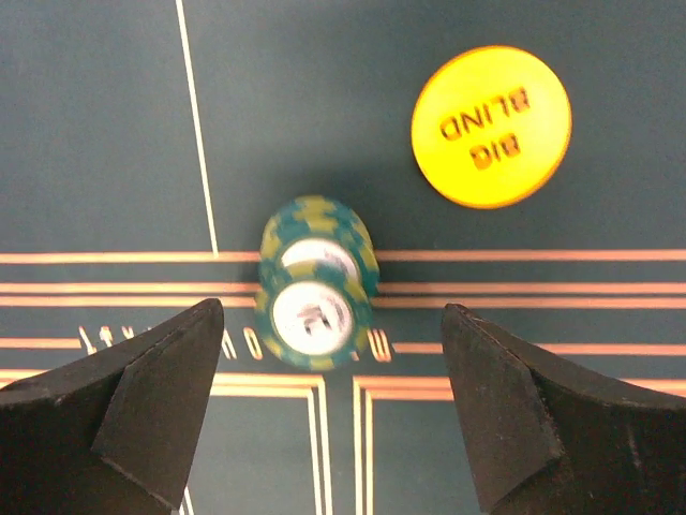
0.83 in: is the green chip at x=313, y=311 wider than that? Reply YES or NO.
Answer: YES.
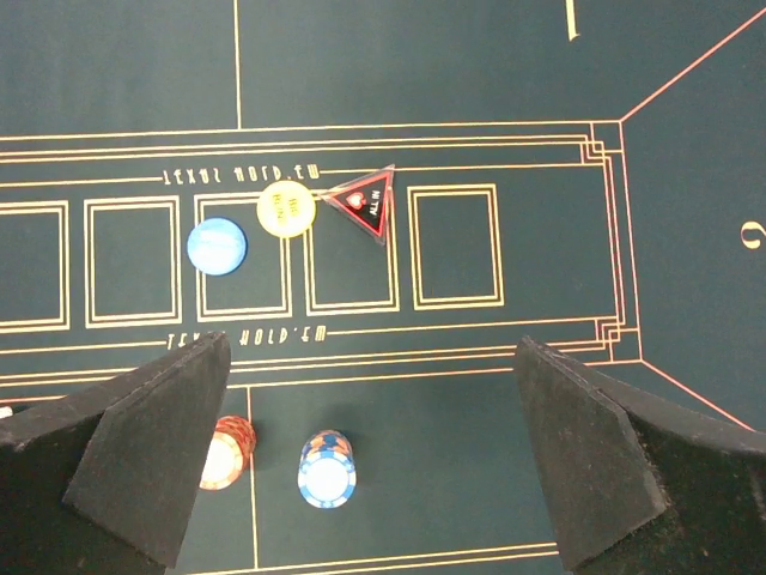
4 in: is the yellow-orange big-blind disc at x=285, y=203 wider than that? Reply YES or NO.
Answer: NO.
